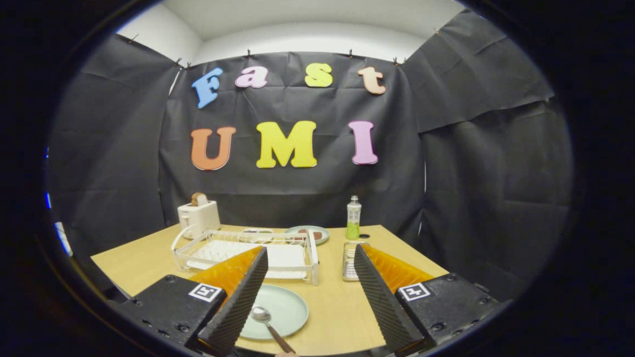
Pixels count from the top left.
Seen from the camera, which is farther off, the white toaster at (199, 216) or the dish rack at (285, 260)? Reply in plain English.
The white toaster is further away.
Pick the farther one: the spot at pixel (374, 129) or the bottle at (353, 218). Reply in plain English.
The spot at pixel (374, 129) is further.
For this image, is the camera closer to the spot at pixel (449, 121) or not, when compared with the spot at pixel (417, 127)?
Yep
